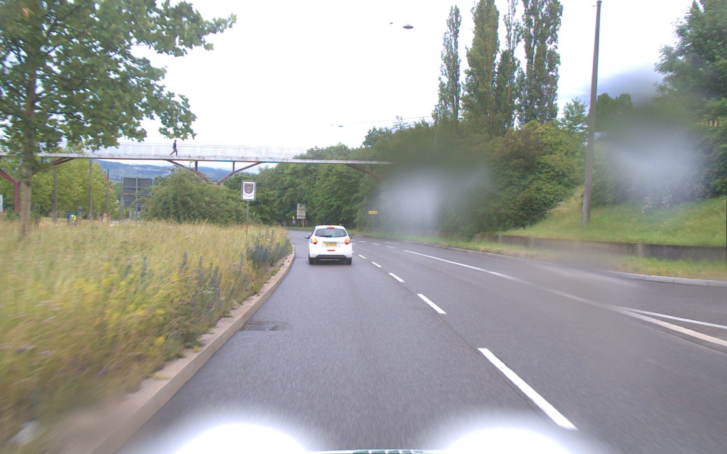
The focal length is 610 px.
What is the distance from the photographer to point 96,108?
534 inches

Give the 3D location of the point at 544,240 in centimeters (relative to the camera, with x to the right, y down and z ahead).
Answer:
(860, 80, 3004)

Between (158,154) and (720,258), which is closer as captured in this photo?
(720,258)

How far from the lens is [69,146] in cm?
1427

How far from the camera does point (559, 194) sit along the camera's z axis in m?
36.7

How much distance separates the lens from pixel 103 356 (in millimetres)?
5192

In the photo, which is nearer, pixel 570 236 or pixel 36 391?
pixel 36 391

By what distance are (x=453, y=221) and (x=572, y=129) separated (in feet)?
43.2

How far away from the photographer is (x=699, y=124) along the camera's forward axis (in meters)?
26.6

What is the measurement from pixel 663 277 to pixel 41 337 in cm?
1683

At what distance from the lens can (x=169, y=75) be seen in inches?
438

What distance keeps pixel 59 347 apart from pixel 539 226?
3337 cm

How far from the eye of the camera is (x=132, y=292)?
6950 millimetres

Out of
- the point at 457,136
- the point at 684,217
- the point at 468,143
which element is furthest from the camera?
the point at 457,136

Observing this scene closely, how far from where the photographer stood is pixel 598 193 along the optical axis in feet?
96.6

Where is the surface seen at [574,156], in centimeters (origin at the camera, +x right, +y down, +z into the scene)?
(1471, -456, 4395)

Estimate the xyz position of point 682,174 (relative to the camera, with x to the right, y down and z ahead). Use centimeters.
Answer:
(1293, -191, 2527)

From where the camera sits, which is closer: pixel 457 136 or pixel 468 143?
pixel 468 143

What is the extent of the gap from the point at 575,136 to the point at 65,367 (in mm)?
48854

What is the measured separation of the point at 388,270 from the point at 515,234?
51.4 ft

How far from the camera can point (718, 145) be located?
24144 millimetres

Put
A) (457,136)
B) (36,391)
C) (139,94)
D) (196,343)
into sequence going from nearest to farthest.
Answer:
(36,391), (196,343), (139,94), (457,136)

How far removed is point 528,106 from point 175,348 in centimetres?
6567
